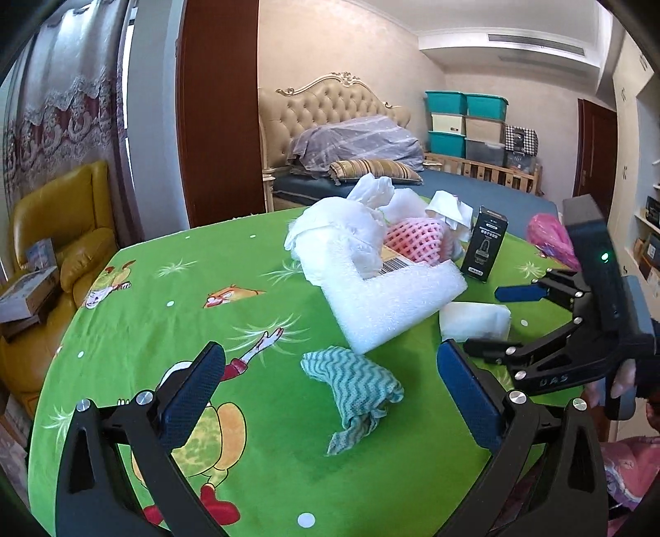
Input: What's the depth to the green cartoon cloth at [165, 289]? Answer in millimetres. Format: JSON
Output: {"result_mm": 292}
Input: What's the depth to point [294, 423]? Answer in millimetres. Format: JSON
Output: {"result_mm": 149}
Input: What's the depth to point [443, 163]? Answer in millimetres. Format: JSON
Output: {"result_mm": 3171}
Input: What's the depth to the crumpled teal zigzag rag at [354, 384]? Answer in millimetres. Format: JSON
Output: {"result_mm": 142}
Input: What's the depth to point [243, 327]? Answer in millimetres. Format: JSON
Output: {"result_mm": 233}
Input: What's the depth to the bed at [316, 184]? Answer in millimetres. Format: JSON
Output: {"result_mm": 1578}
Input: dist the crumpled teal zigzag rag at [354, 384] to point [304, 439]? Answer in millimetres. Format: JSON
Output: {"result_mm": 52}
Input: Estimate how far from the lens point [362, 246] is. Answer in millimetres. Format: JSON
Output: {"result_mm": 189}
